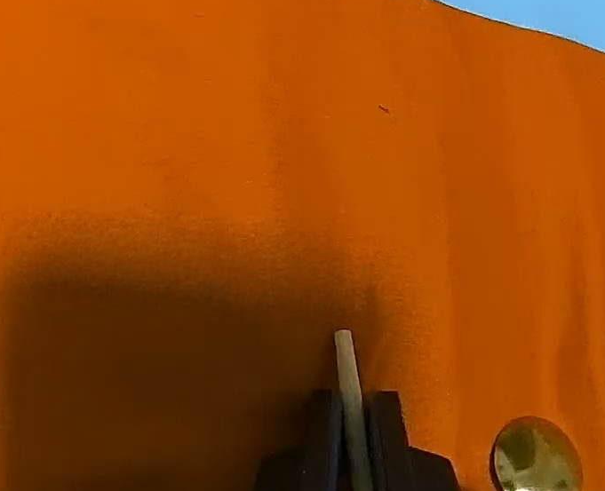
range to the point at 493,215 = 14.2 cm.
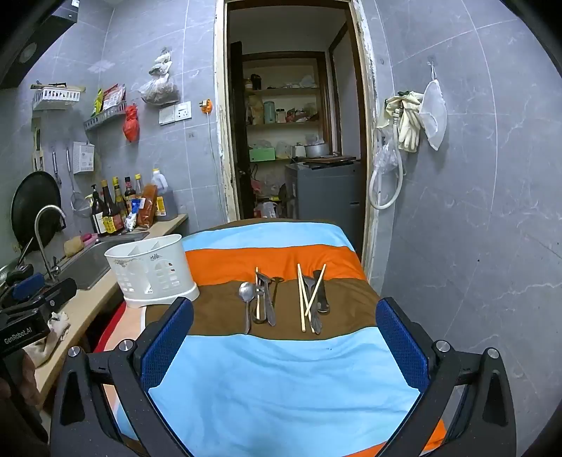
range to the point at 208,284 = 44.5 cm.
